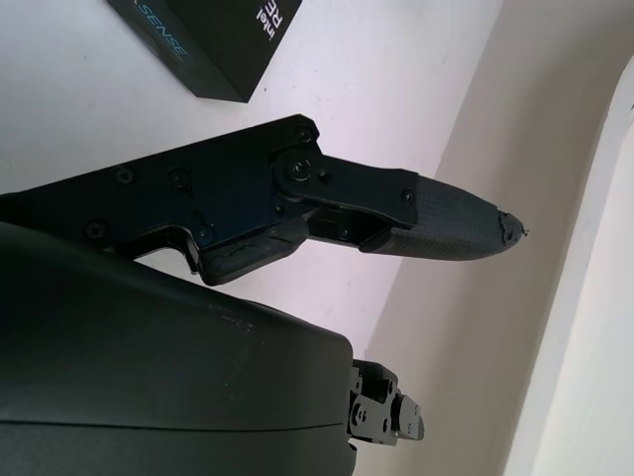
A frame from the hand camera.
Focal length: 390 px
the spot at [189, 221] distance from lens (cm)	7.9
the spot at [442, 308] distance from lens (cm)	83.9
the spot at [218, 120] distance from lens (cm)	26.1
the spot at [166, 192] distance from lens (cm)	7.7
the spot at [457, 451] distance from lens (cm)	71.9
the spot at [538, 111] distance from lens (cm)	105.1
